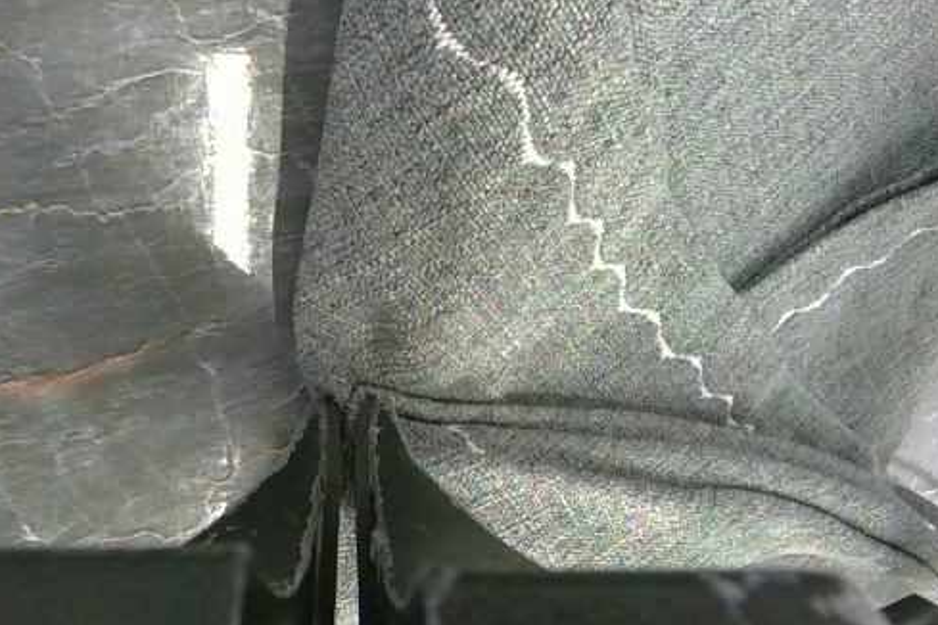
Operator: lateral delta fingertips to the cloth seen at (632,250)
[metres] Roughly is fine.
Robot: I'd say 0.06 metres to the right.
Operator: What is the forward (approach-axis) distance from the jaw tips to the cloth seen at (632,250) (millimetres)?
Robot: The cloth seen at (632,250): 32 millimetres.
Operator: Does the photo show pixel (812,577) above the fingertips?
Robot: No.
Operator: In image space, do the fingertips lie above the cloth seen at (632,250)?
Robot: No.
